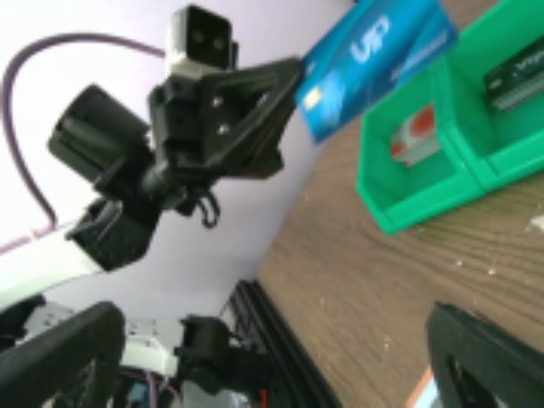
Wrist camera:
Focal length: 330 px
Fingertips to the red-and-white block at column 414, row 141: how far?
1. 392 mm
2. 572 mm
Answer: 1.
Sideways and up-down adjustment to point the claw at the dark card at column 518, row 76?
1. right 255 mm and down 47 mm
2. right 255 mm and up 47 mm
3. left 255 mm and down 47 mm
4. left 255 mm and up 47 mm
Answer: 2.
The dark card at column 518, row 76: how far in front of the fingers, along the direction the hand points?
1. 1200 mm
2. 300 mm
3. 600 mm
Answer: 2.
